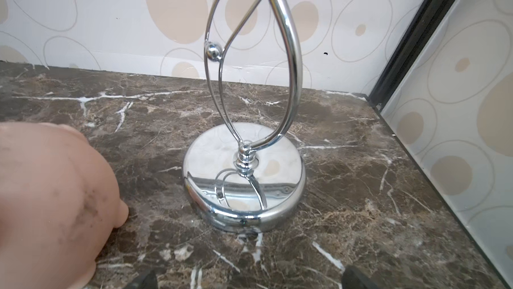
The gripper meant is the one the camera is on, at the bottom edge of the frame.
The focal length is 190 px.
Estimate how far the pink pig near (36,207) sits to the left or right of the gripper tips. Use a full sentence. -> The horizontal offset in the image from the tool tip to the pink pig near (36,207) is 4 in to the left.
